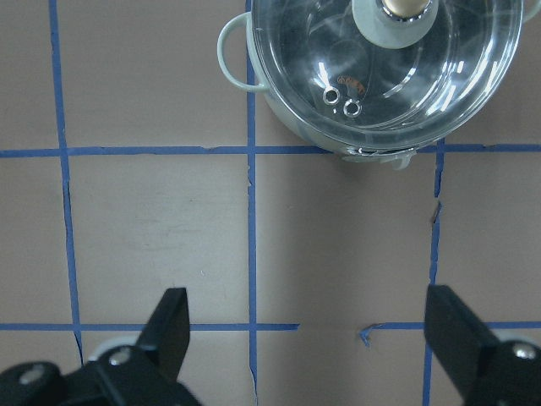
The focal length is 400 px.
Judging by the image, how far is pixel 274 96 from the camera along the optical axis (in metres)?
0.37

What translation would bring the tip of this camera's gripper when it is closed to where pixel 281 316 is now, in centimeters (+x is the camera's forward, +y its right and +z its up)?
(37.0, -0.7, -11.5)

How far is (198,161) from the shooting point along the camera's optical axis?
502mm

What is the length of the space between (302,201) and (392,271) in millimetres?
152

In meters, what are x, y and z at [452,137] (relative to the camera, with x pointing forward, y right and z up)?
(0.495, 0.220, 0.081)

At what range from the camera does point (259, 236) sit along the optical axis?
514 mm

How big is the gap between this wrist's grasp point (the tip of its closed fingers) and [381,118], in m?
0.32

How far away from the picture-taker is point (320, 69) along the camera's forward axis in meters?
0.46

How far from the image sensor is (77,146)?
0.50m

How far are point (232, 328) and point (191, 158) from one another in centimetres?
23.2

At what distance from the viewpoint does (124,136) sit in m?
0.50

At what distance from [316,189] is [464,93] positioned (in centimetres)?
20.4

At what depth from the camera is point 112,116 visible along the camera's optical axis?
49.3cm

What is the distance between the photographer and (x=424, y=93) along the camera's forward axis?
420 mm

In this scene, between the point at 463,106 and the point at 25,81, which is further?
the point at 25,81

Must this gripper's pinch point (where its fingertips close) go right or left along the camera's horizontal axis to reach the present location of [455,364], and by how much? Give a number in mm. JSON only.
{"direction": "right", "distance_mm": 43}

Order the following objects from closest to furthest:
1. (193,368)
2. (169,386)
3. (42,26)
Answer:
(169,386) → (42,26) → (193,368)

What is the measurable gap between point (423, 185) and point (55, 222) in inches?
18.76

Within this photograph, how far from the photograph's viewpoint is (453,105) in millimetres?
369

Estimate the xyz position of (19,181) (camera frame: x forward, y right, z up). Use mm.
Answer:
(505, -330, 26)

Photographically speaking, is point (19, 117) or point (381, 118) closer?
point (381, 118)

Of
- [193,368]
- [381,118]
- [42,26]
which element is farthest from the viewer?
[193,368]

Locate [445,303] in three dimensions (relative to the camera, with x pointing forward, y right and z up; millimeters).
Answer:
(128, 54, -33)

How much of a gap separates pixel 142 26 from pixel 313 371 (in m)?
0.50

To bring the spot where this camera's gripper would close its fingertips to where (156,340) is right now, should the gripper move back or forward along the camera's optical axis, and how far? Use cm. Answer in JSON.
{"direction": "back", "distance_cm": 5.0}

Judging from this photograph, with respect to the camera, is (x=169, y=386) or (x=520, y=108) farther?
(x=520, y=108)

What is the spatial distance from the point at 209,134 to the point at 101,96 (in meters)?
0.14
